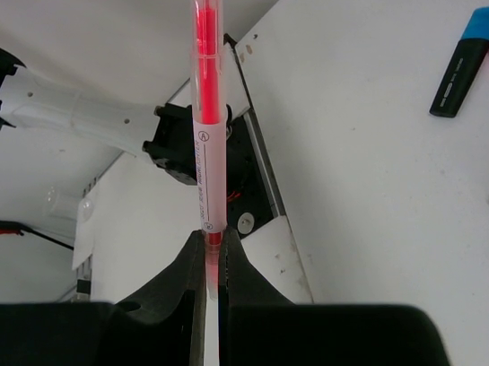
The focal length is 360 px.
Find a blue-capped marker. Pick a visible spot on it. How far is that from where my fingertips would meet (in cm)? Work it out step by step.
Where the fingertips would meet: pixel (217, 237), depth ≈ 14.9 cm
Blue-capped marker: pixel (472, 49), depth ≈ 31.6 cm
Forward = object depth - fingertip depth = 31.6 - 14.9 = 16.7 cm
Right of the fingertips ≈ 22.4 cm
Down from the fingertips ≈ -14.7 cm
Distance = √(forward² + right² + down²) = √(16.7² + 22.4² + (-14.7)²) = 31.6 cm
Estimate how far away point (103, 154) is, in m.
0.874
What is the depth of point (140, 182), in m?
0.753
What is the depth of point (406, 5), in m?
0.400
